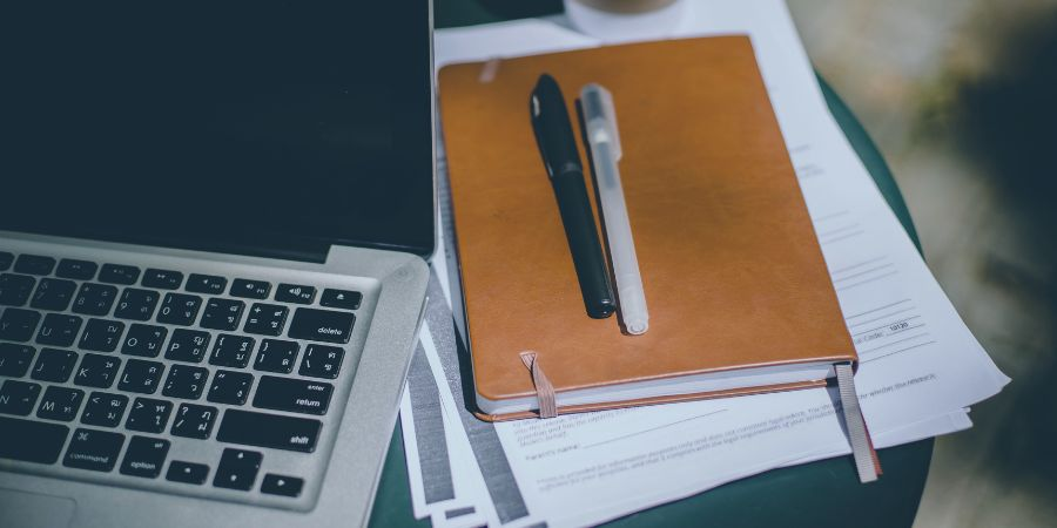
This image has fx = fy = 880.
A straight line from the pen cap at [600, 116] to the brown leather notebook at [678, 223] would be 6.4 centimeters long.
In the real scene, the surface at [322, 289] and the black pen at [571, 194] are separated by 11.8 centimeters, point to point.
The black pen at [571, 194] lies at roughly 40.1 centimeters from the camera.
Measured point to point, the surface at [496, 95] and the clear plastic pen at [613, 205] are 9.0 centimeters apart.
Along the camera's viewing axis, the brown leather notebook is 40.4 centimeters out.
